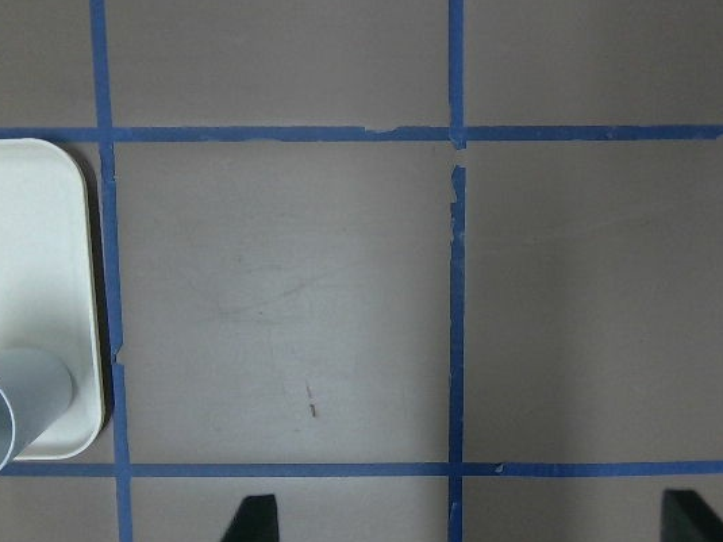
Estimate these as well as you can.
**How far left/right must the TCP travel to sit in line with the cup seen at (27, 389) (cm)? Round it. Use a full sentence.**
The off-center distance of the cup seen at (27, 389) from the gripper centerline is 25 centimetres left.

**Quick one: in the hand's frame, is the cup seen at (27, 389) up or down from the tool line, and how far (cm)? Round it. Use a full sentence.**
The up/down move of the end effector in its own frame that lines it up with the cup seen at (27, 389) is 3 centimetres down.

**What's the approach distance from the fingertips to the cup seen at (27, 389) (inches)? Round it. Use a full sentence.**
For the fingertips to be even with the cup seen at (27, 389), the arm must advance 9 inches.

